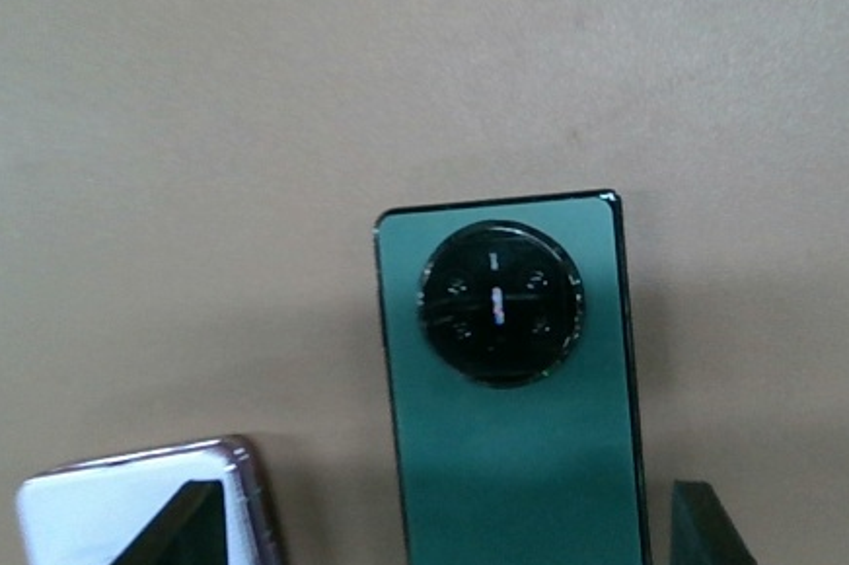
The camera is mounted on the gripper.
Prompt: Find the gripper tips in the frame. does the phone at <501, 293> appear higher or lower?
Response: higher

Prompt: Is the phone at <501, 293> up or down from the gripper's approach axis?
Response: up

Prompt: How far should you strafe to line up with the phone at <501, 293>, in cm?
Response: right by 1.1

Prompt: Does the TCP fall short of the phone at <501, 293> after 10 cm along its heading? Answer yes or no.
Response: no

